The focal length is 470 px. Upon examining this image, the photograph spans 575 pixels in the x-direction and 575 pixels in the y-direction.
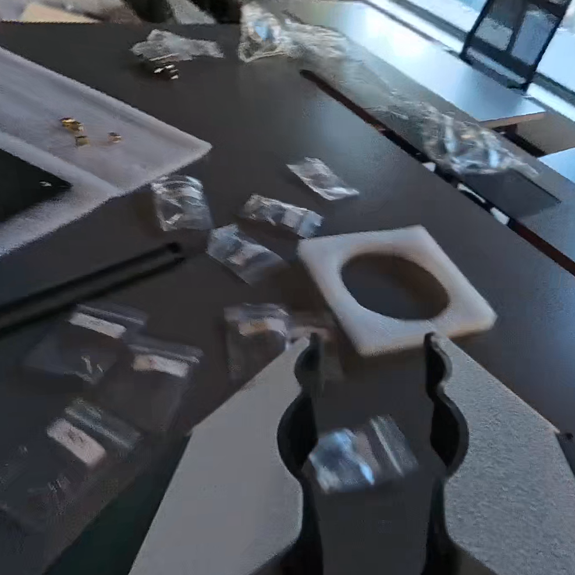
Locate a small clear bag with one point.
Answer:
(361,454)

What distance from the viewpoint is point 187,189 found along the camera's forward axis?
0.433 metres

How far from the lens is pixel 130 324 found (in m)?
0.317

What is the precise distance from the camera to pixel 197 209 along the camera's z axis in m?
0.416

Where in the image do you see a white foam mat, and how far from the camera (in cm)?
[22, 103], 50.8 cm

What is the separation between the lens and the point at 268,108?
584mm

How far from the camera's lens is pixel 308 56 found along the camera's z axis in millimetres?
721

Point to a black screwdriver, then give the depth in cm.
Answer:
(46, 309), 31.3 cm

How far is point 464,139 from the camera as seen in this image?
1.928 ft

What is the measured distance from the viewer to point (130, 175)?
44.3 cm

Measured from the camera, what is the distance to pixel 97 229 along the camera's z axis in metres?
0.388
